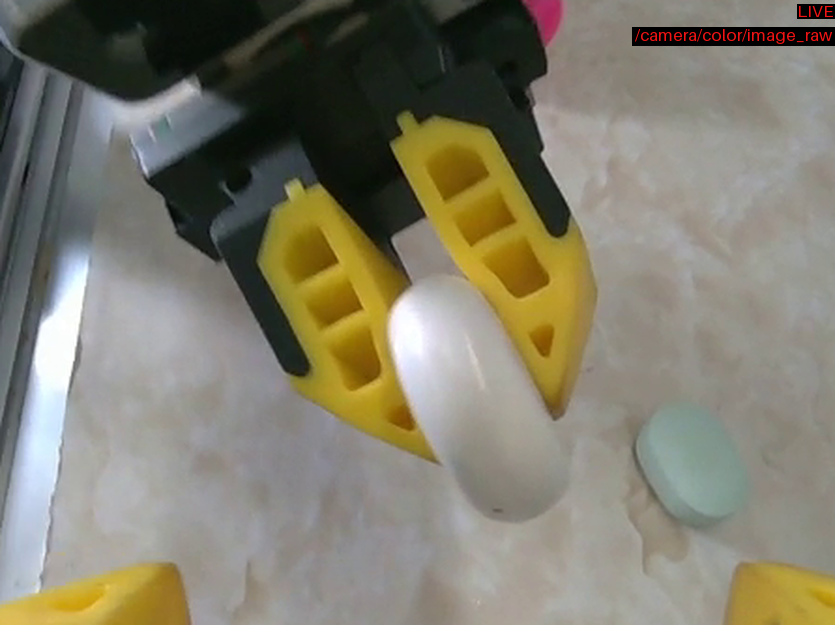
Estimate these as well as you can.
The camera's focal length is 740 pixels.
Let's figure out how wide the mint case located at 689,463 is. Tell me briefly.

It measures about 0.046 m.

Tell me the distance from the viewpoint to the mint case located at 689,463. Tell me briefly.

Estimated at 0.351 m.

